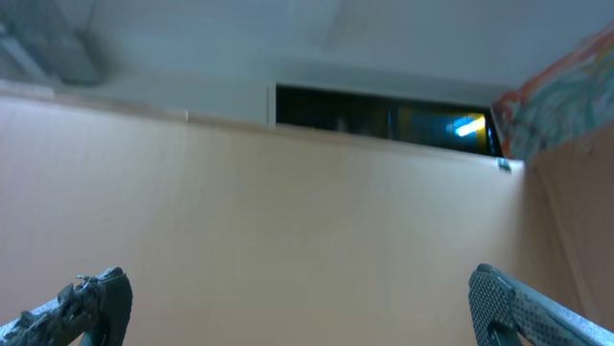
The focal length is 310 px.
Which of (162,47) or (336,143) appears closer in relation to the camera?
(336,143)

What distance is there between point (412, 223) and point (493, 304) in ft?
2.501

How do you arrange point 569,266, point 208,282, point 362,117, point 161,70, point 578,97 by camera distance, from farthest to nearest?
point 362,117 > point 161,70 > point 578,97 > point 569,266 > point 208,282

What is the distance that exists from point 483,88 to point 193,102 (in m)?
1.124

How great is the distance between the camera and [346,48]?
1.050 m

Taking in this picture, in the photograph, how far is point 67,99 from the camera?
653mm

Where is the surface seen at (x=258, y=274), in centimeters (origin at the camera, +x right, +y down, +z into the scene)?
(-10.4, 21.0, 65.2)

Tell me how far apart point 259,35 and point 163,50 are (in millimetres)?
362

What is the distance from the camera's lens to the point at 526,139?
3.813ft

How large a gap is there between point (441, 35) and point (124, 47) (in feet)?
3.497

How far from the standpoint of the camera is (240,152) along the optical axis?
724 millimetres

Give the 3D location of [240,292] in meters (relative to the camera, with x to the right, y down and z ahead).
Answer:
(-0.137, 0.241, 0.631)

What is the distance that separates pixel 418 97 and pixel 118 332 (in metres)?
1.358

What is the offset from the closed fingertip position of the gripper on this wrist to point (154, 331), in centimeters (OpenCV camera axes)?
(-28.1, 25.5, 47.3)

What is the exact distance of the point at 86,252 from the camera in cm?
57.5

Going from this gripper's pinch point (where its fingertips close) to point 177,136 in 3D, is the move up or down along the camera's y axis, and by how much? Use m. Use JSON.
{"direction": "up", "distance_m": 0.116}

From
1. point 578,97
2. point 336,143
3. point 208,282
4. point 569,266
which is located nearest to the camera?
point 208,282

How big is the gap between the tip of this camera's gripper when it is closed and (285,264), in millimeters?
603

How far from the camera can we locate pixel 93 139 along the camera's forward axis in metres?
0.638

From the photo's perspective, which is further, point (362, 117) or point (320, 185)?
point (362, 117)

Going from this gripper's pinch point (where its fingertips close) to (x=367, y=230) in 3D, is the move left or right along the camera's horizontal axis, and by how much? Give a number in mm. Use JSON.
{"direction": "right", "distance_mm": 146}

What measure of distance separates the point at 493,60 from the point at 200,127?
0.987 m

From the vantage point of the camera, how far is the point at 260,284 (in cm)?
64.7

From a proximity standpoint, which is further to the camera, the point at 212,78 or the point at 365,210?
the point at 212,78

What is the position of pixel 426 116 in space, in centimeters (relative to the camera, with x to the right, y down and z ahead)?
(53.6, -25.8, 140.6)

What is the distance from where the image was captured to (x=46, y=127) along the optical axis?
2.033 feet

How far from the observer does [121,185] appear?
2.057 feet
